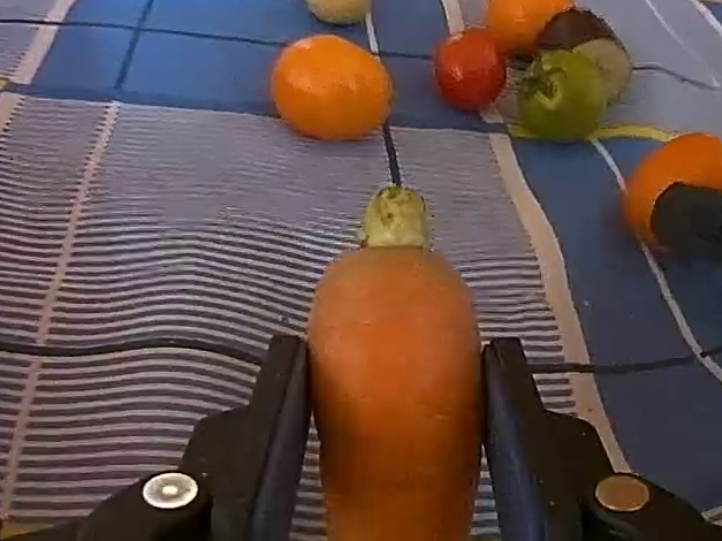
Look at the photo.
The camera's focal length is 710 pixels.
The red tomato located at (470, 67) is at a depth of 254 millimetres.
In reality, the red tomato located at (470, 67) is 28 millimetres wide.
Of the two, the blue checked cloth and the long orange carrot, the one nearest the camera is the long orange carrot.
